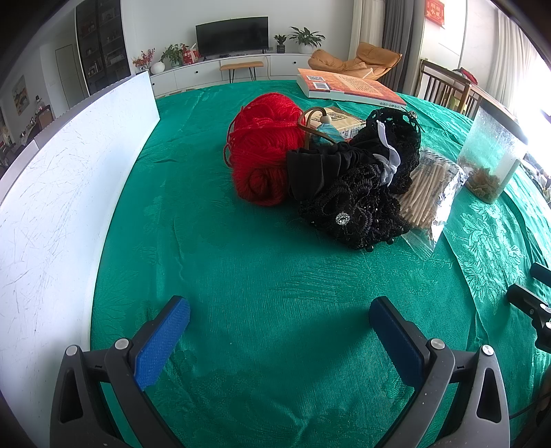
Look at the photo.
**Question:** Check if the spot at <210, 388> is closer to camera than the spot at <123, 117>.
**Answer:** yes

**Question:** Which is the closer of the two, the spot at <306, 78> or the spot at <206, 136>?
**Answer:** the spot at <206, 136>

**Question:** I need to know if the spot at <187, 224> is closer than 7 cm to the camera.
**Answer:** no

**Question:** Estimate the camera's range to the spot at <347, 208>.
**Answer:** ~11 cm

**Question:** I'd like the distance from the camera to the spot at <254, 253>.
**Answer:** ~13 cm

